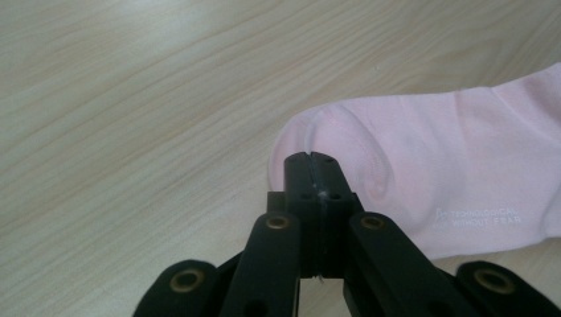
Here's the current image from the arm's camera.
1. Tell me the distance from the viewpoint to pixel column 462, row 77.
~214 mm.
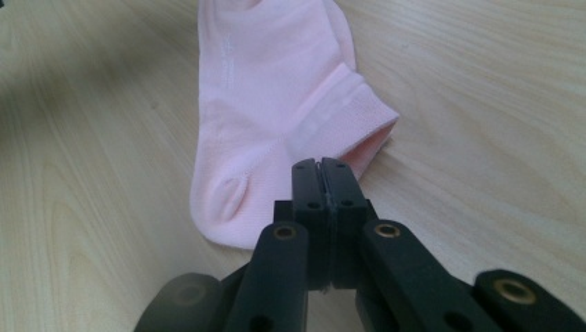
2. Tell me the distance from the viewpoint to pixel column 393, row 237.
~67 mm.
